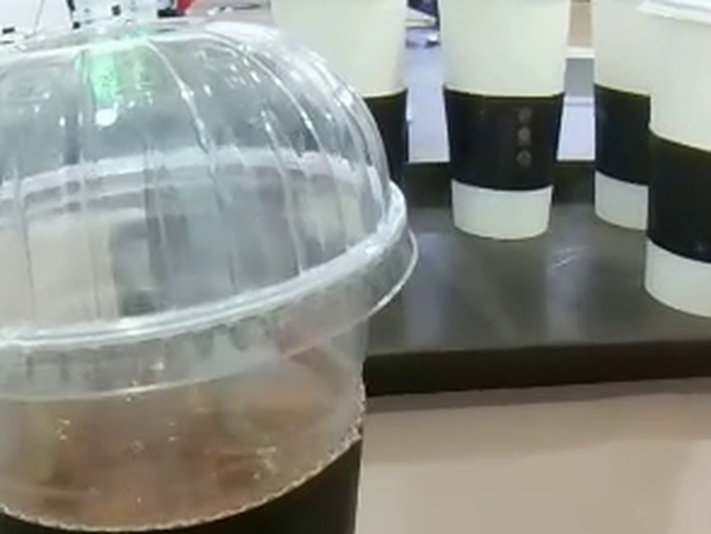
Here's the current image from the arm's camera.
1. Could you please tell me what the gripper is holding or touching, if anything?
No gripper is visible in the photo, so I can't tell whether it is holding or touching anything.
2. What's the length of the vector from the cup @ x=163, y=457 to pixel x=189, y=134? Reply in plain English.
The Euclidean distance from the cup @ x=163, y=457 to pixel x=189, y=134 measures 4.3 cm.
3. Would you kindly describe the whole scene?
A clear plastic cup with a ribbed dome lid and a dark lower band fills the left foreground. Behind it, several white cups with black bands stand on a dark, flat tray-like surface. The area below the dark surface is a plain pale colour.
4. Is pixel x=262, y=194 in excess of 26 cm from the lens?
no
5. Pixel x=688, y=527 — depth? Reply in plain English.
In this image, the depth of pixel x=688, y=527 is roughly 29.4 cm.
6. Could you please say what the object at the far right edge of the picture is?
A white cup with a black sleeve
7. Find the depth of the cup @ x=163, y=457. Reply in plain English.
Measured from the camera, the cup @ x=163, y=457 is 11.4 cm away.
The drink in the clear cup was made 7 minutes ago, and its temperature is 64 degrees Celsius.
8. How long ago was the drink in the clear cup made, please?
7 minutes ago
